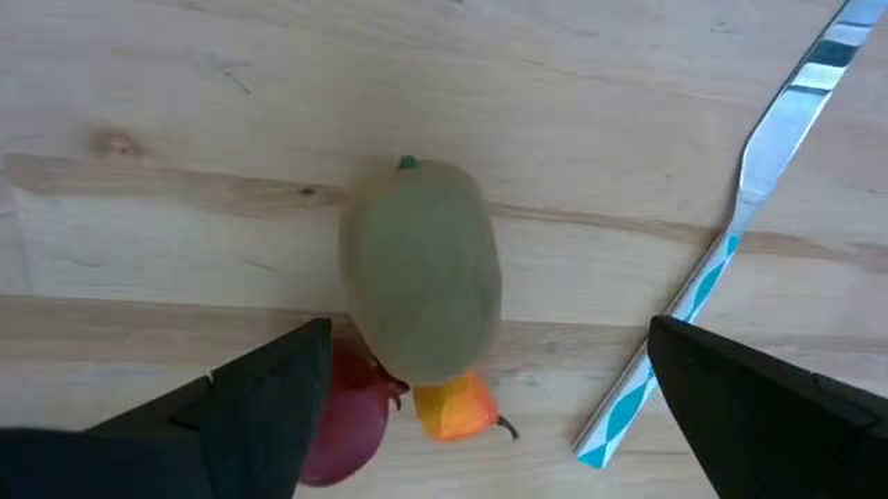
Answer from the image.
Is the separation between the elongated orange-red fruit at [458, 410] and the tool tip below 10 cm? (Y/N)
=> Y
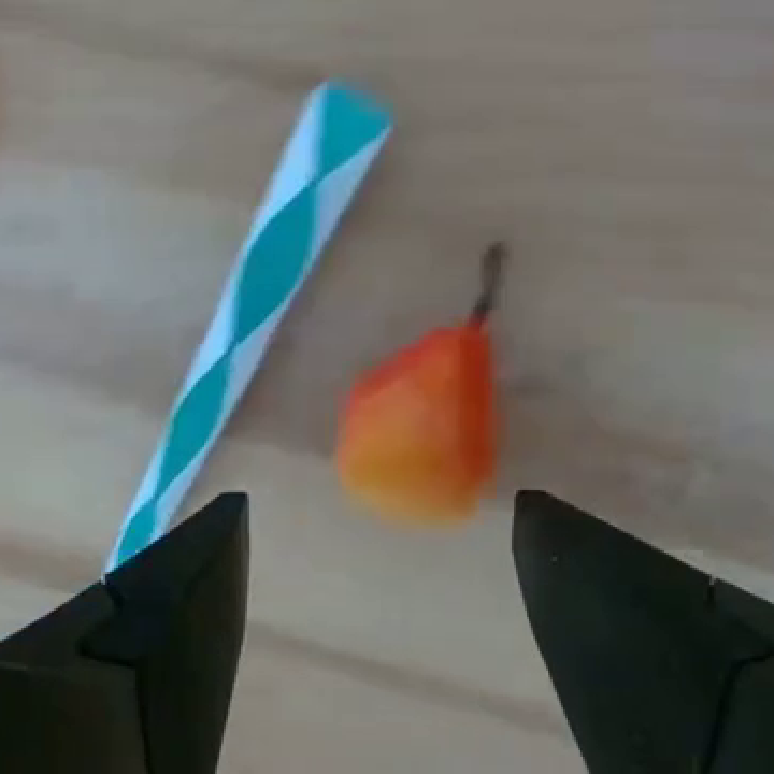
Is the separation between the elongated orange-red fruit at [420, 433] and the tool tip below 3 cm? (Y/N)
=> Y
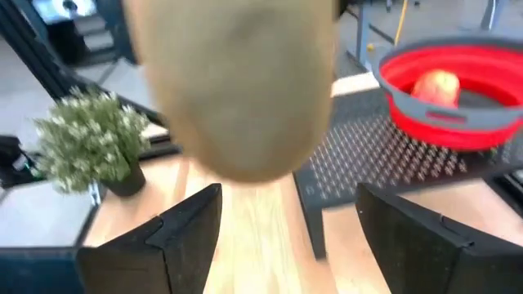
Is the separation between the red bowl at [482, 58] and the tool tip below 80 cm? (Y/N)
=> Y
